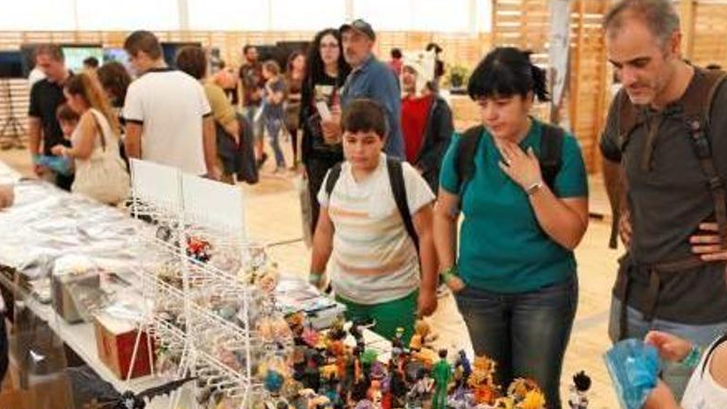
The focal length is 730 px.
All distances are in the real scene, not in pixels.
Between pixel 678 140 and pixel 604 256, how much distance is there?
163 inches

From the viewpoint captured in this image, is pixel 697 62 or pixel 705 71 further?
pixel 697 62

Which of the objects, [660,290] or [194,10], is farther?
[194,10]

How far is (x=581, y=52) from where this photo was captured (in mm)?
7897

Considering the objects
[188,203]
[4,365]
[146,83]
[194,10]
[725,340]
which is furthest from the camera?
[194,10]

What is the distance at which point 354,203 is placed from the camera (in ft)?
8.14

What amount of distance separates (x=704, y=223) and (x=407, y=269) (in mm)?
1034

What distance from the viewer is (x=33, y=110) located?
4.84 m

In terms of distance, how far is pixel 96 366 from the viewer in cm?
218

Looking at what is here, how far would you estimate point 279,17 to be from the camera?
1616 cm

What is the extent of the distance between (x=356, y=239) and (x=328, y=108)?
189 cm

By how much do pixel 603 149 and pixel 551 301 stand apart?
0.47 metres

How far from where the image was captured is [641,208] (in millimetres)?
1884

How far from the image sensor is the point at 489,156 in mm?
2114

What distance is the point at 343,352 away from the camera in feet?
5.61

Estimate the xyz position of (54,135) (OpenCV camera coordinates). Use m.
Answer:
(-2.06, -0.46, 4.82)

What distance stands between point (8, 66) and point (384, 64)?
10880 millimetres

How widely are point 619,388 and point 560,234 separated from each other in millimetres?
656

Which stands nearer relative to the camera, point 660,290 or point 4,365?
point 660,290

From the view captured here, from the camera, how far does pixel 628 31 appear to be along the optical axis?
1.72 meters

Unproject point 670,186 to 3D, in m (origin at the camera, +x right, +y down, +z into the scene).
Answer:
(0.75, -0.04, 1.79)

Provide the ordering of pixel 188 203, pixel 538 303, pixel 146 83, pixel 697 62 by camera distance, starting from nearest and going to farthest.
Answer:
pixel 188 203 < pixel 538 303 < pixel 146 83 < pixel 697 62

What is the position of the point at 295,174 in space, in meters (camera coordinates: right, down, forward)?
(-0.86, -0.38, 9.11)
